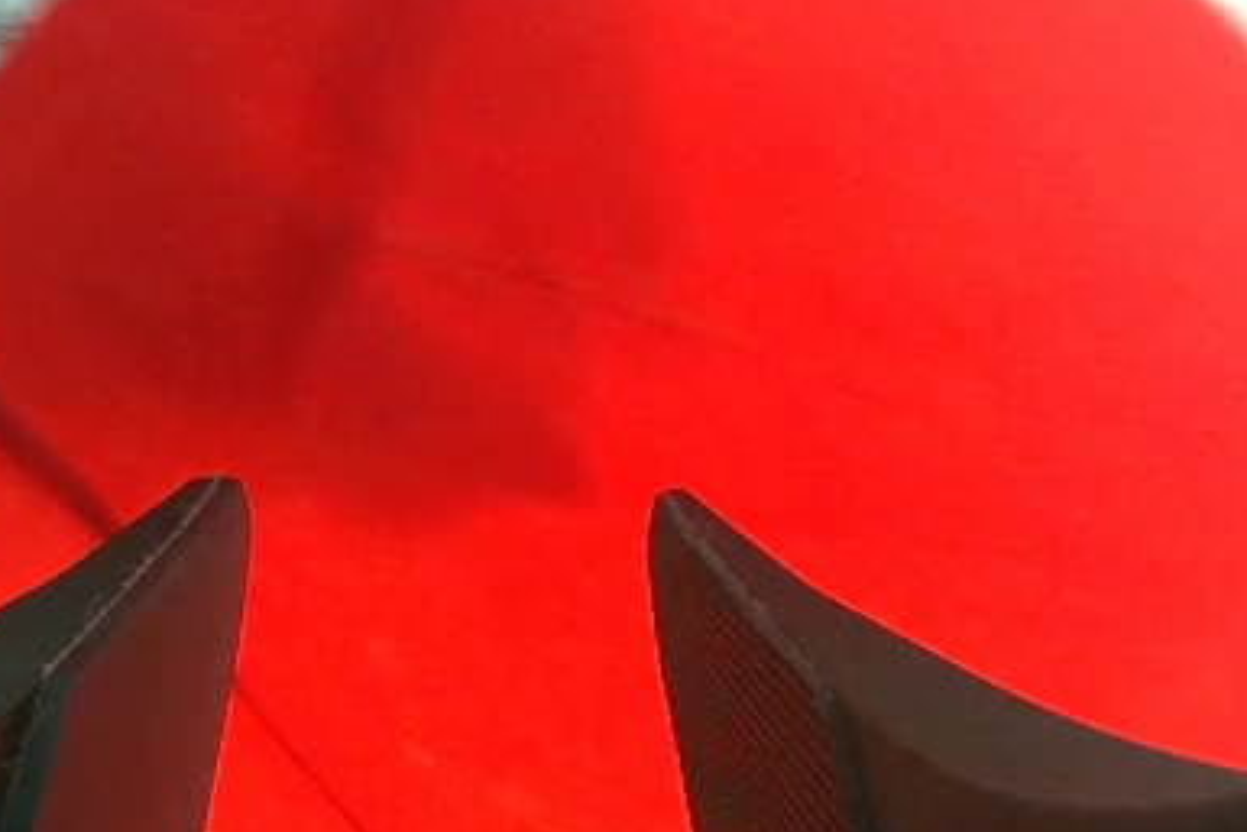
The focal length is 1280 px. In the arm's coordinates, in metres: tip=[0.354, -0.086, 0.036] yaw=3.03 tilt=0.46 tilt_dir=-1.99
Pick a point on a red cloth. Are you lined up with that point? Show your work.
Red cloth: at (607, 95)
Where the gripper would land: (415, 439)
Error right in the image ~ 0.023 m
Error up in the image ~ 0.045 m
Image right, in the arm's axes = (cos(yaw), sin(yaw)) = (cos(3.03), sin(3.03)) = (-0.994, 0.111)
Image up, in the arm's axes = (-sin(yaw), cos(yaw)) = (-0.111, -0.994)
Move = error right * image right + error up * image up = 0.023 * (-0.994, 0.111) + 0.045 * (-0.111, -0.994) = (-0.028, -0.042) m
Goal = tip + move = (0.354, -0.086) + (-0.028, -0.042) = (0.326, -0.128) m
Length of the move = sqrt((-0.028)**2 + (-0.042)**2) = 0.050 m
Lined up (within 0.02 m)? 0.050 >= 0.02, so no
